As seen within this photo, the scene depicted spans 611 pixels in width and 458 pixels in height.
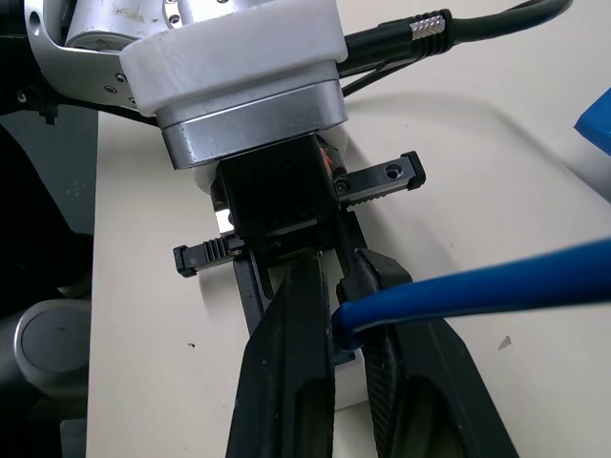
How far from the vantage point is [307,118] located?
8.0 cm

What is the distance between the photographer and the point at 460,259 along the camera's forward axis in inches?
6.87

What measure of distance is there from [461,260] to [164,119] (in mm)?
146

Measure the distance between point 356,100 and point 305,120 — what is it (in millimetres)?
164

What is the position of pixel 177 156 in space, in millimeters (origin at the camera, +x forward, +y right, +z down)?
(79, -26, -15)

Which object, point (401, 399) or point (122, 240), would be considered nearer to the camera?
point (401, 399)

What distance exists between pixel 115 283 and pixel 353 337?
152 millimetres

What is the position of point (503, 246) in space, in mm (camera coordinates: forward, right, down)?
(175, 95, 8)

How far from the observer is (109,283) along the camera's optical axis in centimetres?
18.7

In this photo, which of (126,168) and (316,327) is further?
(126,168)

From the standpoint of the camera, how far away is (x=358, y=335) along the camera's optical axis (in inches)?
2.96

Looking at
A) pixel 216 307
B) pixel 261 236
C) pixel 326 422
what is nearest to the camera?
pixel 326 422

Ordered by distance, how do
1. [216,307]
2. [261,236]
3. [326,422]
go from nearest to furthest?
[326,422], [261,236], [216,307]

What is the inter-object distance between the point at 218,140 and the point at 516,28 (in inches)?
4.15

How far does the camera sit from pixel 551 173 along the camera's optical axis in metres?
0.193

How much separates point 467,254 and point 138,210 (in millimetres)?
173

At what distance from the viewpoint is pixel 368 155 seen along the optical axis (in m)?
0.211

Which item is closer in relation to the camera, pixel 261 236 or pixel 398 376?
pixel 398 376

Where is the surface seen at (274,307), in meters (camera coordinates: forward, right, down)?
(0.072, -0.005, 0.015)

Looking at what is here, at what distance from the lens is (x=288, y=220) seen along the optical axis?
12.2cm

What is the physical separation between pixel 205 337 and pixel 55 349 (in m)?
0.188

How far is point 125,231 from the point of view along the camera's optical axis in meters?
0.204

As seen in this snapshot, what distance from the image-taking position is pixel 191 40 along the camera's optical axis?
0.071 m
